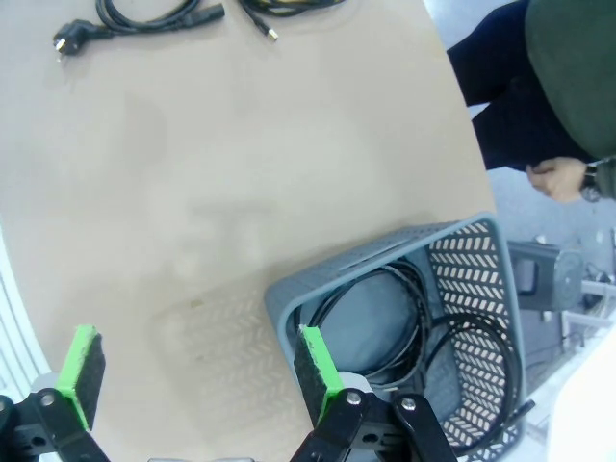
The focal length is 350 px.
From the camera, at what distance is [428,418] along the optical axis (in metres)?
0.089

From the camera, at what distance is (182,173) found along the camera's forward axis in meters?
0.332

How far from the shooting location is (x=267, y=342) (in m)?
0.354

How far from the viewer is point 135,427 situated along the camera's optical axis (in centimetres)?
32.6

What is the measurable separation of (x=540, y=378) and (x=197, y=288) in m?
1.411

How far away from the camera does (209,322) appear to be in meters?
0.341

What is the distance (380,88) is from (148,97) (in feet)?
0.845

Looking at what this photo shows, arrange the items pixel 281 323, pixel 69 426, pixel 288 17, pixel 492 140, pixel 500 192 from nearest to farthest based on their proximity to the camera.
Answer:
pixel 69 426
pixel 281 323
pixel 288 17
pixel 492 140
pixel 500 192

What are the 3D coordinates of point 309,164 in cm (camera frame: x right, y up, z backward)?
(0.1, 7.6, -35.7)

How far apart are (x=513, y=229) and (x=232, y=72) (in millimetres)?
1202

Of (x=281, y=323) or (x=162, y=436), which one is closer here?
(x=281, y=323)

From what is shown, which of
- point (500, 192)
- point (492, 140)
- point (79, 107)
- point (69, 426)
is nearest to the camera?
point (69, 426)

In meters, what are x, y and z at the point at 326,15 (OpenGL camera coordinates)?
(0.022, 0.264, -0.356)

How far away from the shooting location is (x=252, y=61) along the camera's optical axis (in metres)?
0.342

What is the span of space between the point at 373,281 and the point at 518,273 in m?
0.877

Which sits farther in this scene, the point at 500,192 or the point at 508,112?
the point at 500,192

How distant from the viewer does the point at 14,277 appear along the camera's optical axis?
0.292m

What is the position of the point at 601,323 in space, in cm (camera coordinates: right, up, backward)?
(108.2, -31.9, -93.1)

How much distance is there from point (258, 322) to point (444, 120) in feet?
1.048

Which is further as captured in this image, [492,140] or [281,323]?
[492,140]

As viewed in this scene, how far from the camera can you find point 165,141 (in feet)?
1.073

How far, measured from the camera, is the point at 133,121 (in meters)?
0.319

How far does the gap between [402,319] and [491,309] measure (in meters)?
0.107
